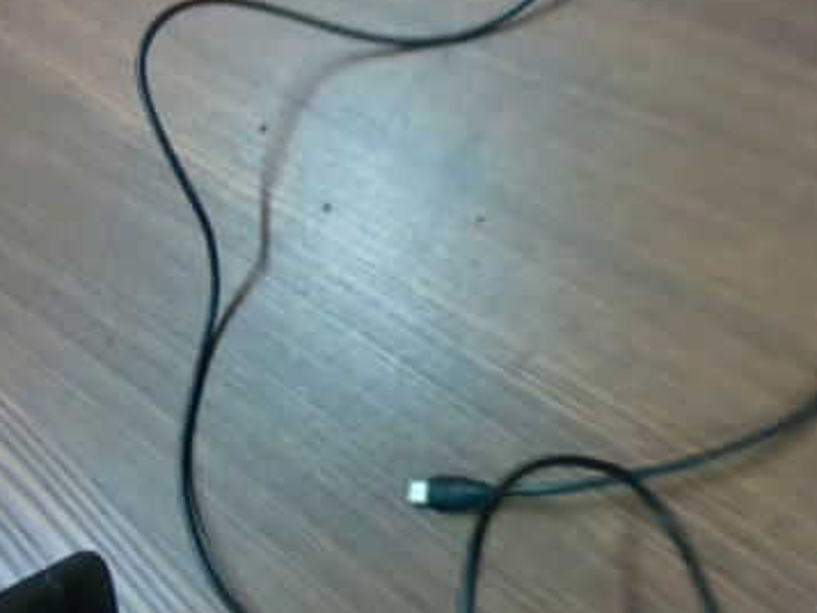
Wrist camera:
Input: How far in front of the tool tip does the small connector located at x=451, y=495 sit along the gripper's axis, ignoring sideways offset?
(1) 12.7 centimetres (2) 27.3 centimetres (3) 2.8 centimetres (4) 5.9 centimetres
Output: (1) 12.7 centimetres
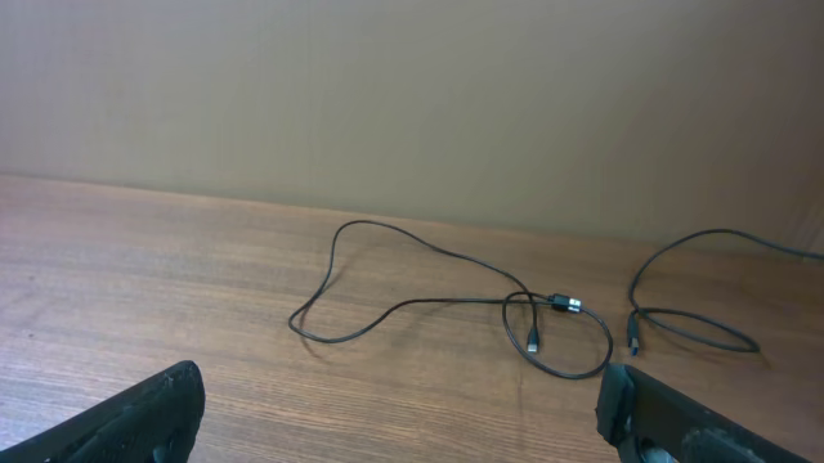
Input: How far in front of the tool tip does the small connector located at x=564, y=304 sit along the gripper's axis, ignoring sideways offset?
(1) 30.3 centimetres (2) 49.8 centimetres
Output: (1) 30.3 centimetres
